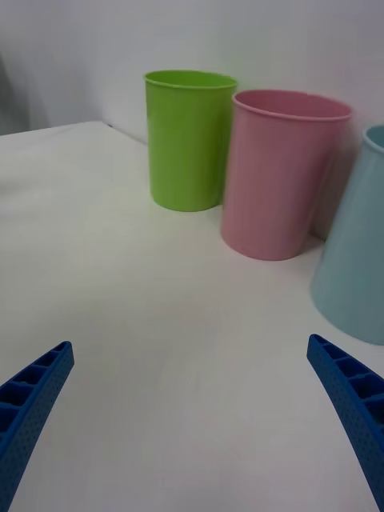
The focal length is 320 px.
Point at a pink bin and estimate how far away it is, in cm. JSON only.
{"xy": [278, 161], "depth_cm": 40.5}
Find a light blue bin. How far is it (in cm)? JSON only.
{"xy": [348, 283], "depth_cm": 36.9}
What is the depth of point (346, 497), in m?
0.261
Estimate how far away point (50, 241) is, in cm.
51.6
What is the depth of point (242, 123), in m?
0.409
